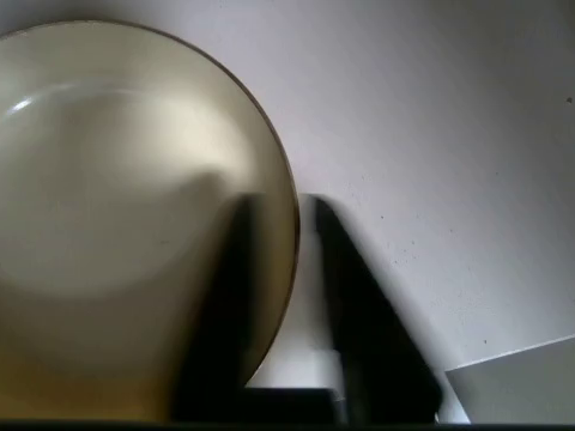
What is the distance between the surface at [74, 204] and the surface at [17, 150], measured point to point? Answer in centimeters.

Roughly 2.9 cm.

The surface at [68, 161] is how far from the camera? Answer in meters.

Roughly 0.141 m from the viewpoint.

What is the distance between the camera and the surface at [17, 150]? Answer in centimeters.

The surface at [17, 150] sits about 13.8 cm away.

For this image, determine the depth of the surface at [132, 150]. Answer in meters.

It's about 0.143 m away.

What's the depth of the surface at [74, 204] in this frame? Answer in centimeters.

Roughly 14.2 cm from the viewpoint.

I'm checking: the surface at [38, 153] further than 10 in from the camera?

no

